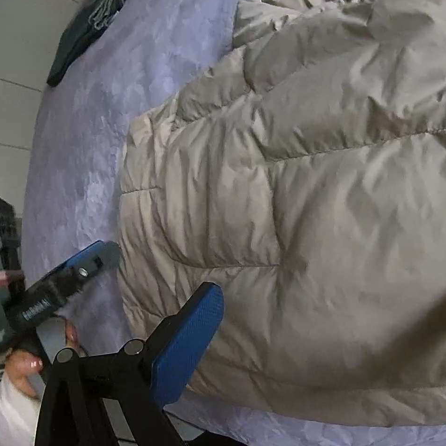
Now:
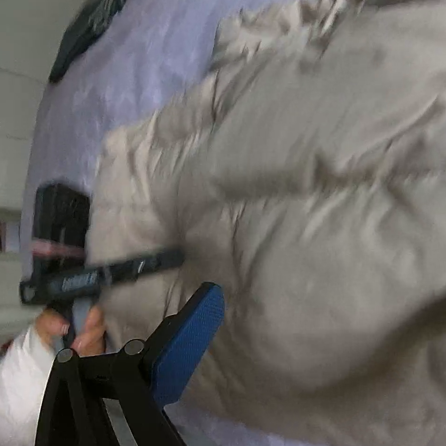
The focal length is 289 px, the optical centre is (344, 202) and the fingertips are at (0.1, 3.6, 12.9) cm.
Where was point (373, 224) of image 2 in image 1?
[434, 168]
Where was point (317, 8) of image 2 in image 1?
out of view
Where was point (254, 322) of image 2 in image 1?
[302, 287]
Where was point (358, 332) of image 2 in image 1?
[418, 285]
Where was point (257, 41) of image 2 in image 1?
[284, 15]
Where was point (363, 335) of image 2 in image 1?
[421, 289]
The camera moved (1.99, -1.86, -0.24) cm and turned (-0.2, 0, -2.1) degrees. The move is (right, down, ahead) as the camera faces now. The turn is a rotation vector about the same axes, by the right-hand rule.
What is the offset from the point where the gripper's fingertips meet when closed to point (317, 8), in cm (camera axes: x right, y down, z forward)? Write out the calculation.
Match in image 1: out of view, so can't triangulate
Depth: about 18.6 cm
Right of the camera: about -2.1 cm
Down from the camera: about -15.0 cm
From the fingertips = (right, down, depth) - fingertips = (-2.1, -15.0, 18.6) - (0.1, 3.6, 12.9) = (-2.2, -18.6, 5.7) cm
Between the fingers? no
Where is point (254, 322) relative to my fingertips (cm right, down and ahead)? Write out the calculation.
Match in image 1: (302, 287)
Lens distortion: too large to triangulate
Depth: about 14.6 cm
Right of the camera: about -5.0 cm
Down from the camera: about 6.7 cm
From the fingertips = (right, down, depth) - fingertips = (-5.0, 6.7, 14.6) - (0.1, 3.6, 12.9) = (-5.1, 3.1, 1.7) cm
Between the fingers? no
